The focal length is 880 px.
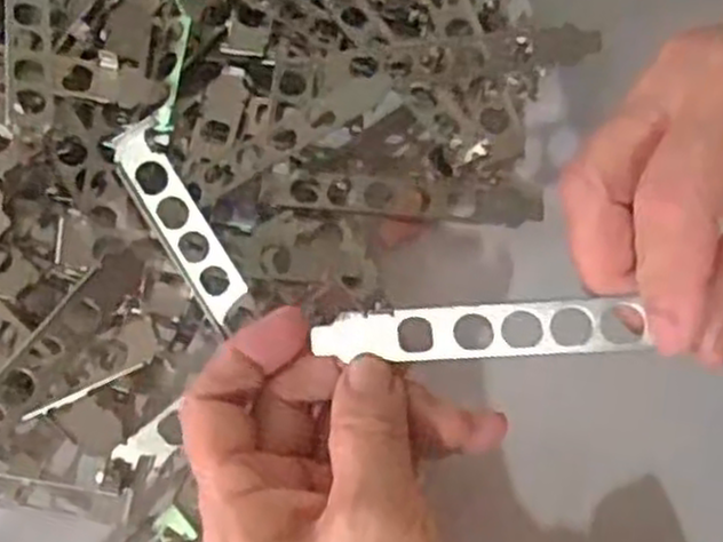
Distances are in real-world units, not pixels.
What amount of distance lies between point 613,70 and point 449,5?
9.0cm

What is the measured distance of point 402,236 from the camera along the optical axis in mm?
379

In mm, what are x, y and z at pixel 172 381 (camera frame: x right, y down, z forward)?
(-77, 45, 351)

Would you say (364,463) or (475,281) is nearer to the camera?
(364,463)

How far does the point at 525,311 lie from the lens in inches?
11.50

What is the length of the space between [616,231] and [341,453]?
0.358 feet

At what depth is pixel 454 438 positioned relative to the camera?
0.294m

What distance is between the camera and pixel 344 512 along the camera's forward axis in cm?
25.1

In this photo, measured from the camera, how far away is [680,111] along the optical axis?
0.266 meters

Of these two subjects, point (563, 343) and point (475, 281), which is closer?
point (563, 343)

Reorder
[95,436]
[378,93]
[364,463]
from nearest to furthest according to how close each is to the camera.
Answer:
[364,463]
[95,436]
[378,93]

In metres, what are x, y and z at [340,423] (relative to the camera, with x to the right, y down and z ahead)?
(-0.007, 0.048, 0.279)

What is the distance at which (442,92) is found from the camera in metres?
0.387

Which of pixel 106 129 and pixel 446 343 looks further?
pixel 106 129

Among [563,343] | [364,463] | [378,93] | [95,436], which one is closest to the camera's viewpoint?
[364,463]

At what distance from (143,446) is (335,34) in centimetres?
19.6

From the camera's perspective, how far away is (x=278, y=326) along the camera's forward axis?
307 mm

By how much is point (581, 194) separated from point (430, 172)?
11.5 cm

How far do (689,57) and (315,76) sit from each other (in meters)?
0.161

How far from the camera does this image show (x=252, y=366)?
30.1 cm

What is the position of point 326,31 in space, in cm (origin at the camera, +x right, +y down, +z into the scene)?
(-1.6, -10.7, 38.8)

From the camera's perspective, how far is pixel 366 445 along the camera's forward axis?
0.877 ft

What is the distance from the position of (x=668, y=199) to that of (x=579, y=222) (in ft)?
0.115
